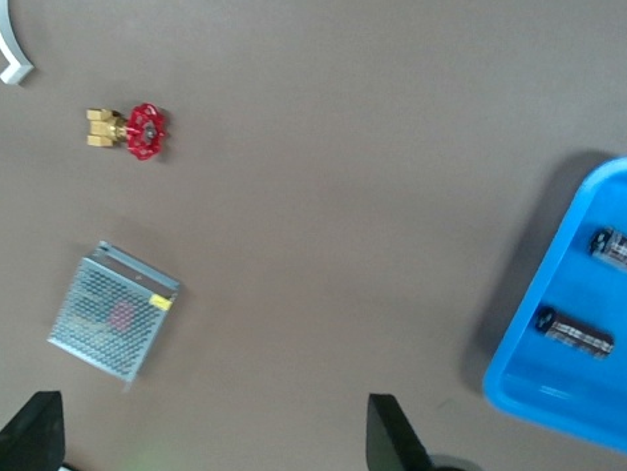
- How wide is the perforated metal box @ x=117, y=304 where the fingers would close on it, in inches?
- around 3.9 in
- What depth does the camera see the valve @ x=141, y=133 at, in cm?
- around 46.3 cm
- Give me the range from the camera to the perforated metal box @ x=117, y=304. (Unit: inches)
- around 20.5 in
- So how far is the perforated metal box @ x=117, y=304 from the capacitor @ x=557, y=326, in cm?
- around 42.1 cm
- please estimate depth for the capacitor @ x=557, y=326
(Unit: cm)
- around 47.2 cm
